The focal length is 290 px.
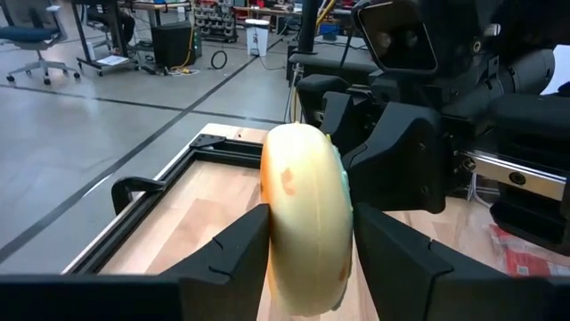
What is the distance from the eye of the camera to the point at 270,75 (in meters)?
4.53

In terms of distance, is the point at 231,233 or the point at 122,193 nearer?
the point at 231,233

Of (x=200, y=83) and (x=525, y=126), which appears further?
(x=200, y=83)

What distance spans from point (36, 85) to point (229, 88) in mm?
2271

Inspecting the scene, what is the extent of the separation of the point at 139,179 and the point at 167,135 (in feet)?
7.72

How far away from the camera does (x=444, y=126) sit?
150 millimetres

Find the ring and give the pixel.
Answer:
[303, 267]

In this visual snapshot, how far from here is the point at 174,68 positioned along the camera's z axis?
14.290 feet

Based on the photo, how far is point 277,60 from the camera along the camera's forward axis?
208.46 inches

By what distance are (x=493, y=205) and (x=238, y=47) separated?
20.373ft

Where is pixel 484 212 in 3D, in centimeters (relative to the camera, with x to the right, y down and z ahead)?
(34.8, 8.7, 50.4)

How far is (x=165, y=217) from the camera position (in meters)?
0.44

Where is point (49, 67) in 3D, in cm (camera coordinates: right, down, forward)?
(-315.7, -127.2, 378.0)

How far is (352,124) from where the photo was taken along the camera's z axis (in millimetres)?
181

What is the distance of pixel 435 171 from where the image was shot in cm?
13.8

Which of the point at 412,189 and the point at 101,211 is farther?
the point at 101,211

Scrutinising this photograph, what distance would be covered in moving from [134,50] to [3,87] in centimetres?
174.7

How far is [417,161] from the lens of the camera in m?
0.14
